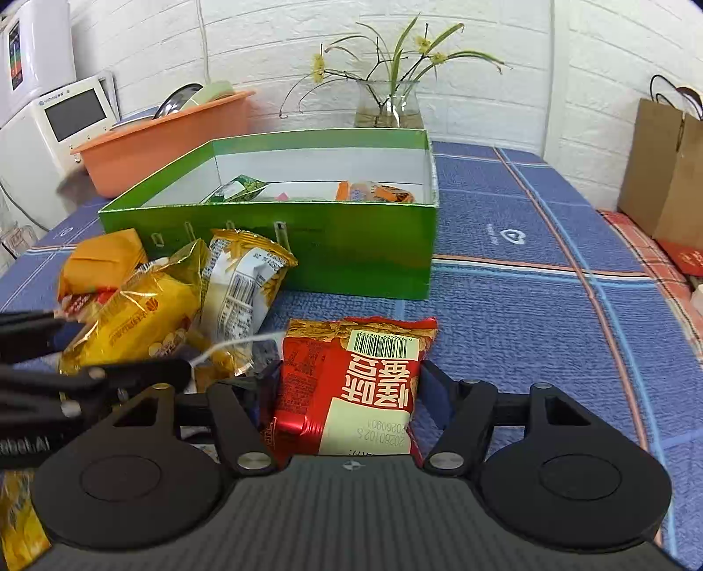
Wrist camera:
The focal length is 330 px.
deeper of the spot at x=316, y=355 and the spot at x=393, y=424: spot at x=316, y=355
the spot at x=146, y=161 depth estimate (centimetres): 37.2
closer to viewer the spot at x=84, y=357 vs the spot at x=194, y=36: spot at x=84, y=357
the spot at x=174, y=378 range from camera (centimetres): 12.4
